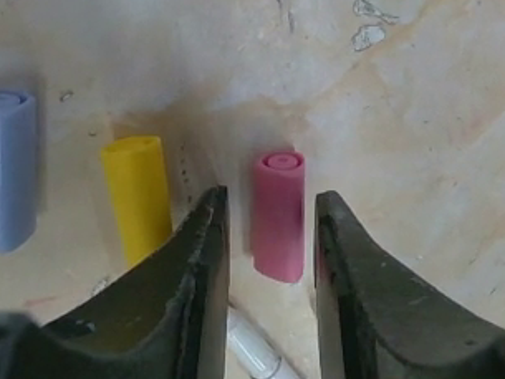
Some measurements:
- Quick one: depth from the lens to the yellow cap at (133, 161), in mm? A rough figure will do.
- 128 millimetres
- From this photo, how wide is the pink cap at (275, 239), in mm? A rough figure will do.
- 12 millimetres
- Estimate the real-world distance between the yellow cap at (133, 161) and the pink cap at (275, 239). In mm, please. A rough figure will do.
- 43 millimetres
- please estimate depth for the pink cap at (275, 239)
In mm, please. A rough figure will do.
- 154 millimetres
